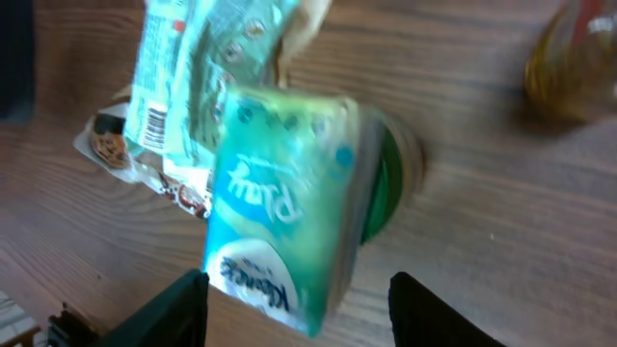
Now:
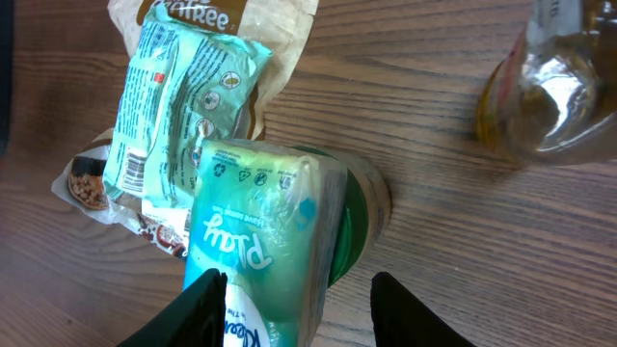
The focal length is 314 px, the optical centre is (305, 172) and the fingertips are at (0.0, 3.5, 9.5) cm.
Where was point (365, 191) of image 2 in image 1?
[401, 148]
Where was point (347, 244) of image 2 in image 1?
[382, 202]
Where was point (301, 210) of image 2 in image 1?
[336, 157]
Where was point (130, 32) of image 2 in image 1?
out of view
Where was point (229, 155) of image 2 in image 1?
[257, 99]
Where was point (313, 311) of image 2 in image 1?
[346, 271]
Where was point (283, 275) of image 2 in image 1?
[315, 229]
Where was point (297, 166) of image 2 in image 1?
[333, 107]
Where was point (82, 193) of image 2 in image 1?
[104, 150]
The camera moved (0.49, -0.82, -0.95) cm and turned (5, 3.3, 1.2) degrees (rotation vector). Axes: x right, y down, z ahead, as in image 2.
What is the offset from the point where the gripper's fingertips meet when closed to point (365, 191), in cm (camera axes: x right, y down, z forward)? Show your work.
Match in image 1: (401, 148)
Lens distortion: small
With the camera's turn undone = (401, 148) rotated by (-5, -3.3, -1.2) degrees = (381, 174)
Shift in y = 174 - 191 = -17 px
Pixels from centre = 174 - 172 = 2 px
Depth = (focal length · move down - pixels from centre · move ahead) / shift = (314 · (-0.82) - 2 · (-0.95)) / (-17) = (-257.48 - (-1.9)) / (-17) = -255.58 / (-17) = 15.0 cm
Right of the camera = (x - centre x) · depth / focal length = (365 - 305) · 15.0 / 314 = 2.9 cm
Down from the camera = (y - centre y) · depth / focal length = (191 - 172) · 15.0 / 314 = 0.9 cm
Offset = (right, down, depth) - fingertips = (2.9, 0.9, 15.0) - (0.0, 3.5, 9.5) = (2.9, -2.6, 5.5) cm
Between the fingers? no
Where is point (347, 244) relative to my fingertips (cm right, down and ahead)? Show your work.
Match in image 1: (382, 202)
Lens distortion: small
With the camera's turn undone = (382, 202) rotated by (-5, -3.3, -1.2) degrees = (365, 228)
Shift in x = 365 - 347 = 18 px
Pixels from centre = 365 - 305 = 60 px
Depth = (focal length · move right - pixels from centre · move ahead) / shift = (314 · 0.49 - 60 · (-0.95)) / 18 = (153.86 - (-57)) / 18 = 210.86 / 18 = 11.7 cm
Right of the camera = (x - centre x) · depth / focal length = (347 - 305) · 11.7 / 314 = 1.6 cm
Down from the camera = (y - centre y) · depth / focal length = (244 - 172) · 11.7 / 314 = 2.7 cm
Offset = (right, down, depth) - fingertips = (1.6, 2.7, 11.7) - (0.0, 3.5, 9.5) = (1.6, -0.8, 2.2) cm
Between the fingers? no
